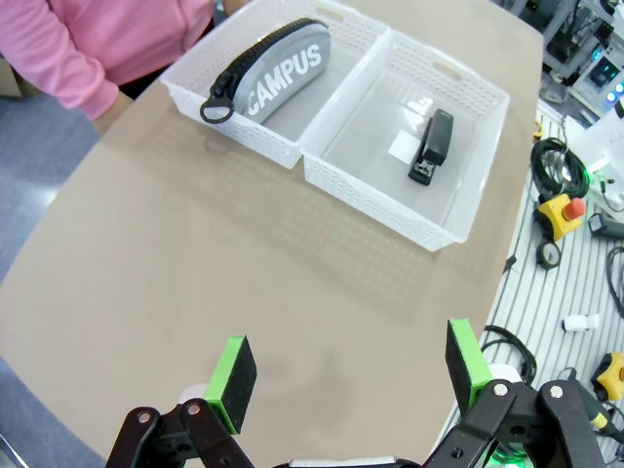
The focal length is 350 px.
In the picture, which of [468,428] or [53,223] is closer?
[468,428]

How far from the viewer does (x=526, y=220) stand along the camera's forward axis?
2.100 ft

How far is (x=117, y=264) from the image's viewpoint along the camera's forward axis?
0.39 metres

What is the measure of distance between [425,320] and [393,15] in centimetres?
58.8

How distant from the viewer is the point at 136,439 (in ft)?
0.27

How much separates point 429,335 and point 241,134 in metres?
0.34

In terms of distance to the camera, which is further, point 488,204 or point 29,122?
point 29,122

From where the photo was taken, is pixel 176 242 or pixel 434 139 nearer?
pixel 176 242

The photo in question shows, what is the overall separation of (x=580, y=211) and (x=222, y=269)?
25.32 inches

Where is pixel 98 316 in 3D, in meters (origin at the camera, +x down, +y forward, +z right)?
(0.092, 0.368, -0.260)

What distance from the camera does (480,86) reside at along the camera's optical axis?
0.48 m

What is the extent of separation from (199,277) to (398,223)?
0.802 ft

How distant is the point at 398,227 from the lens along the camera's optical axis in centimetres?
42.9

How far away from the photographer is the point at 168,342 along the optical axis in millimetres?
369

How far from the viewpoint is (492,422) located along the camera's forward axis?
77 millimetres

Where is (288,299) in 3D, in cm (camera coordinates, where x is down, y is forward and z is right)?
(6.8, 40.1, -2.9)

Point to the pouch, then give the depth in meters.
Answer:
(275, 71), 0.449 meters

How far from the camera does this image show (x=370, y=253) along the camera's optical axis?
1.413 ft
